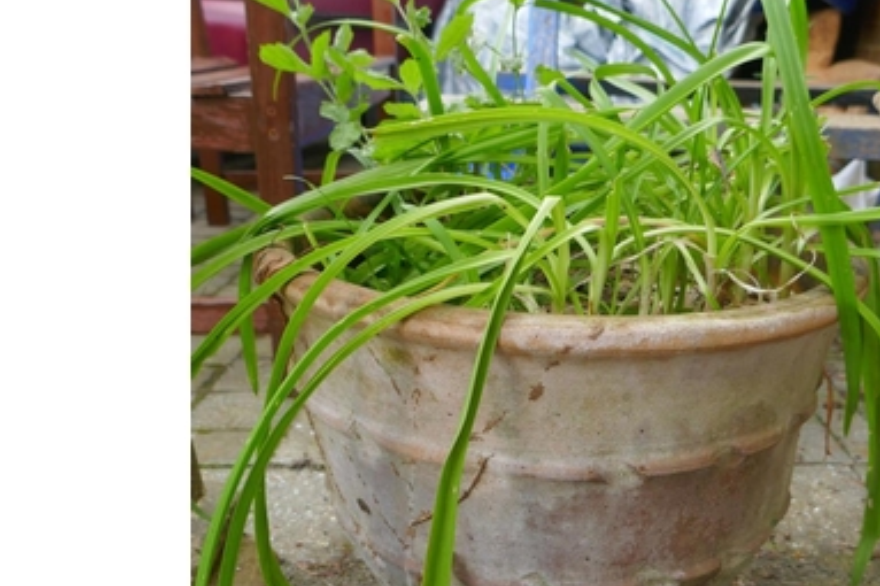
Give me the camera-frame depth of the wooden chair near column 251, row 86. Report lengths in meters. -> about 1.749 m
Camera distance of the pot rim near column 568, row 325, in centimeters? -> about 81.7 cm
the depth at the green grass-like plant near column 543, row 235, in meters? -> about 0.917 m
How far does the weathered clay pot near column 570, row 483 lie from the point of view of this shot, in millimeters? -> about 877 mm
